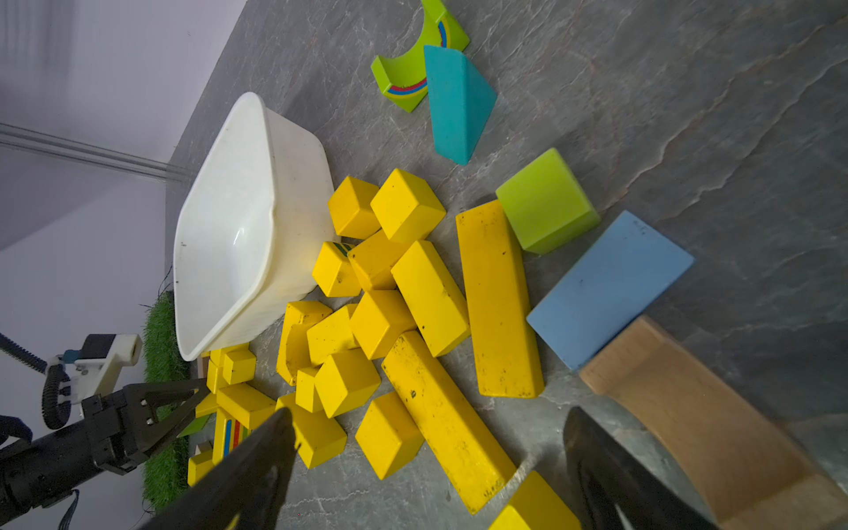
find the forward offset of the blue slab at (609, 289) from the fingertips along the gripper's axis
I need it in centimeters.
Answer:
about 4.0 centimeters
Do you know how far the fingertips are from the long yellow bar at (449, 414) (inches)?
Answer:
about 2.9 inches
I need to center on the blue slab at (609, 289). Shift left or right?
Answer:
right
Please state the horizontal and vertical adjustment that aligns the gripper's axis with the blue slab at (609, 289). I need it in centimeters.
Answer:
right: 7.3 centimeters; up: 2.4 centimeters
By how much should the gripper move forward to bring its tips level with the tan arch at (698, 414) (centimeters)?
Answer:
about 0.8 centimeters
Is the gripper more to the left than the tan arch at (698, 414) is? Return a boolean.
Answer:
true
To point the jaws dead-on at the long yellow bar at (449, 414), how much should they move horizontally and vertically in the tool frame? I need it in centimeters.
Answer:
right: 1.2 centimeters; down: 5.6 centimeters
